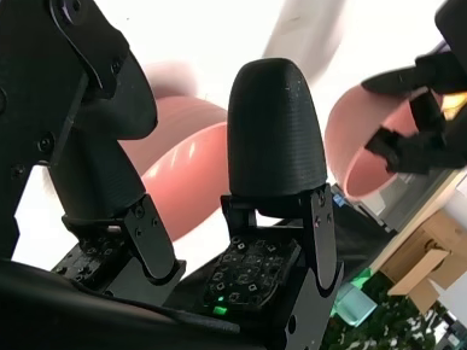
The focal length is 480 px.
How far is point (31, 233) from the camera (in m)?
0.335
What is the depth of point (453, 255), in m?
2.237
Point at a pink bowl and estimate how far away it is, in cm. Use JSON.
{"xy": [360, 112], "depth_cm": 38.3}
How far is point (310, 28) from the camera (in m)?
0.416
